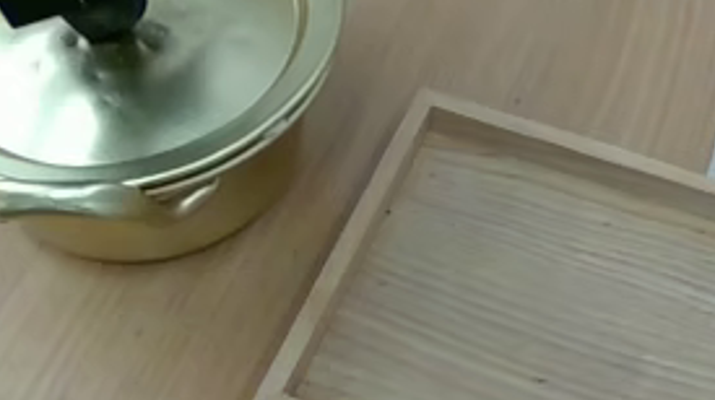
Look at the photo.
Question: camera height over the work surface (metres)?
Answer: It's 0.340m up.

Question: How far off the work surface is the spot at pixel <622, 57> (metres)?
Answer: It's 0.000m up.

